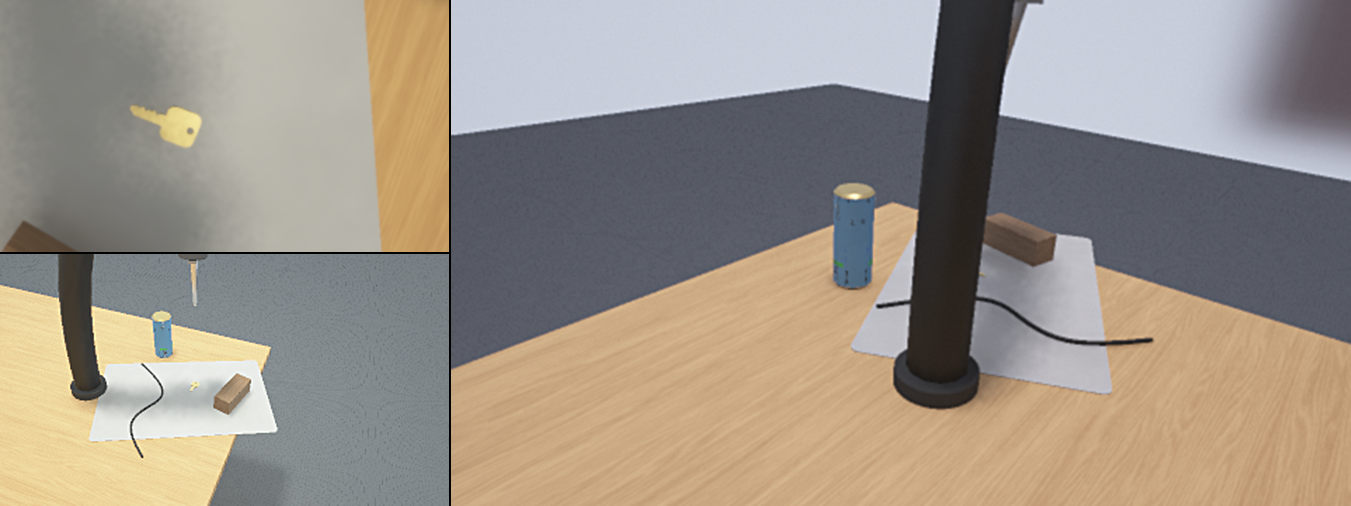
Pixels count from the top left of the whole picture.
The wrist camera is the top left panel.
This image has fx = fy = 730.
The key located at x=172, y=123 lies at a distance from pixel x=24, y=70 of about 85 mm.
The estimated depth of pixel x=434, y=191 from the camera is 410 mm.
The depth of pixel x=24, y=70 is 383 mm.
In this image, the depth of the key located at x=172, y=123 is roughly 390 mm.
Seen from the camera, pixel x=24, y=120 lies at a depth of 388 mm.
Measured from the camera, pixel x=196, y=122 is 390 mm away.
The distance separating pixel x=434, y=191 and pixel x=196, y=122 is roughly 138 mm.
